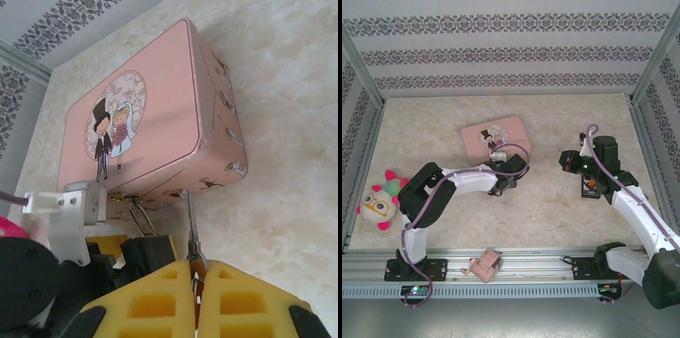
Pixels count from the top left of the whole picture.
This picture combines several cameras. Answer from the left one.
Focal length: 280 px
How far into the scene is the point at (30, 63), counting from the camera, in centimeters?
82.2 centimeters

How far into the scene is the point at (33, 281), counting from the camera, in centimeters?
16.7 centimeters

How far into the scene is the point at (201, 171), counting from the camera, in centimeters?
26.5 centimeters

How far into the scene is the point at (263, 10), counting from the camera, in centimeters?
34.7 centimeters

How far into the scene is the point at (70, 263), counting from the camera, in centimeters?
24.3 centimeters

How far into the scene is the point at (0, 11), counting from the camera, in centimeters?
66.9 centimeters

